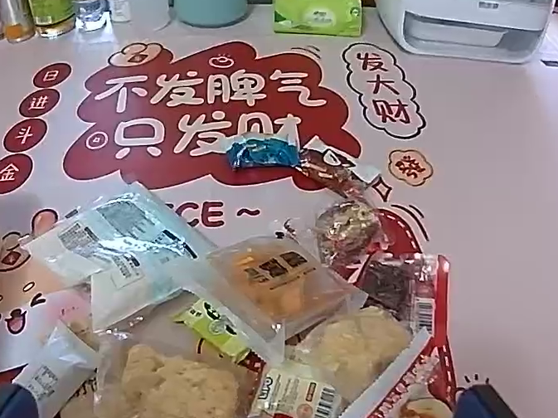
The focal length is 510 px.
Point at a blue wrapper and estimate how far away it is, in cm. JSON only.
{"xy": [250, 152], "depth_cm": 49.5}
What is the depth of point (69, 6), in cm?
70.0
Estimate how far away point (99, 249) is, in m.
0.40
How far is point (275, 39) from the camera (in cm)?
68.9
